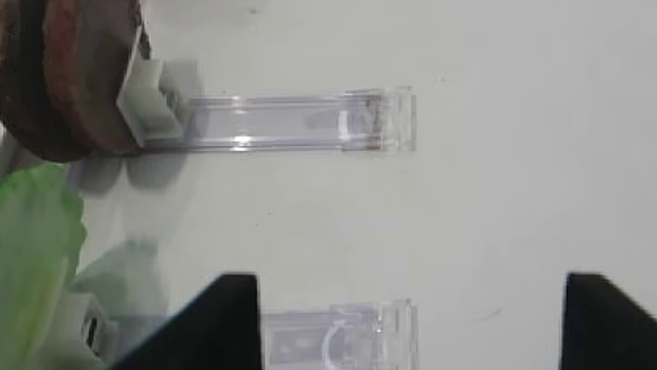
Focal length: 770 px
Tell me if the loose lettuce at (3, 285) is further right than the fingers. Answer yes or no. -> no
Still short of the loose lettuce at (3, 285) after the jaws advance 4.7 centimeters straight ahead? Answer yes or no. -> yes
